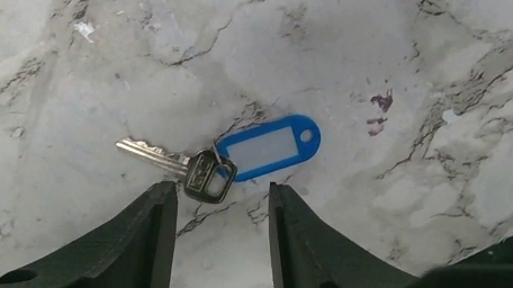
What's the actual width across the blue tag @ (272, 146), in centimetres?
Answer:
2.2cm
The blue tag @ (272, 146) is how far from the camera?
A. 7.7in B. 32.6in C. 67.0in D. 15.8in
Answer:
A
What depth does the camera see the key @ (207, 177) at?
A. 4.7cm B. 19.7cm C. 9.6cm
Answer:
B
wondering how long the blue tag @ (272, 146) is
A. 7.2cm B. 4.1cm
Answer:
B
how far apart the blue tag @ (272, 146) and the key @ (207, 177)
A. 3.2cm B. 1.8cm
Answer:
A
